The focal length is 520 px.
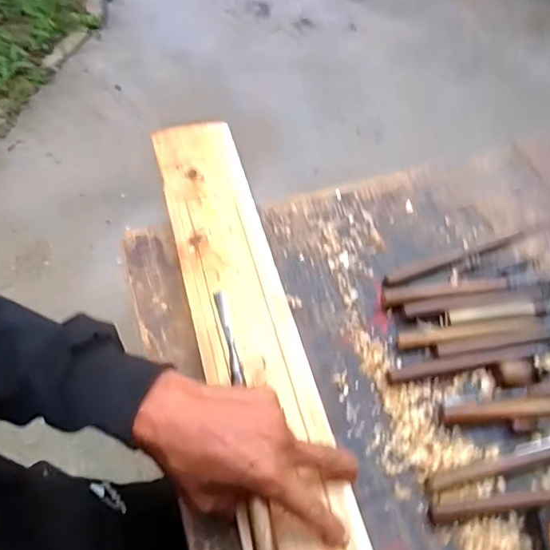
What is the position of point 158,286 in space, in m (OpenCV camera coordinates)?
(-0.128, 0.014, 0.594)

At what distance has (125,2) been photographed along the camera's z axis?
72.35 inches

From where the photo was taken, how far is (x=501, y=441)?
0.484 meters

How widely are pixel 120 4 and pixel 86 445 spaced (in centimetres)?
143.2

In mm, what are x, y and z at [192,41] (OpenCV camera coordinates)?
(-247, -715, 1695)

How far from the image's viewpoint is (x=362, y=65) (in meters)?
1.720

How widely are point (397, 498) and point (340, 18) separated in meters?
1.747

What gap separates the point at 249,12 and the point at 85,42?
55.2cm

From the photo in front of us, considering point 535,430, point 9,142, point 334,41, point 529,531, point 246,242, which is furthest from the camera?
point 334,41

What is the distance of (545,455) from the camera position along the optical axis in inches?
18.48

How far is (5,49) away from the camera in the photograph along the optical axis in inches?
62.00

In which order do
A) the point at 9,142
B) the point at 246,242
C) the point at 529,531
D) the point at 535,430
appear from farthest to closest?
the point at 9,142 → the point at 246,242 → the point at 535,430 → the point at 529,531

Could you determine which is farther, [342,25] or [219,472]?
[342,25]

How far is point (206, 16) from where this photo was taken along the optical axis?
1807 mm

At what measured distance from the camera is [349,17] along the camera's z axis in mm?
1835

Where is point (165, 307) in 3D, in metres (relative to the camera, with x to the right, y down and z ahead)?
(-0.117, 0.037, 0.577)

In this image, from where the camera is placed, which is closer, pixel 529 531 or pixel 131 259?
pixel 529 531

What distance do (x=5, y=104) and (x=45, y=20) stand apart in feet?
1.098

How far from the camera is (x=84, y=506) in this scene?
1.772ft

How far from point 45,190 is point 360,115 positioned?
35.78 inches

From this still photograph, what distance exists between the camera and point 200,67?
1.615 meters

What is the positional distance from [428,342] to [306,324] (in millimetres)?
131
